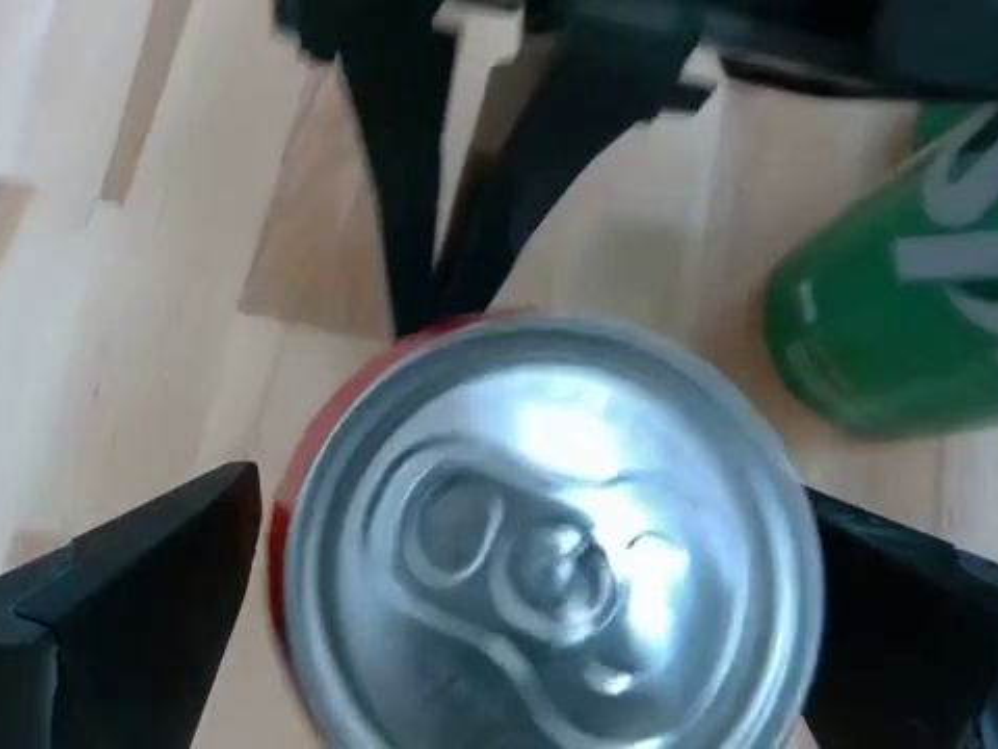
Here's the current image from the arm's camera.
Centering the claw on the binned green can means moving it 3.5 inches right and 0.9 inches up.
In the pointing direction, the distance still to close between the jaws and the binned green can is 1.4 inches.
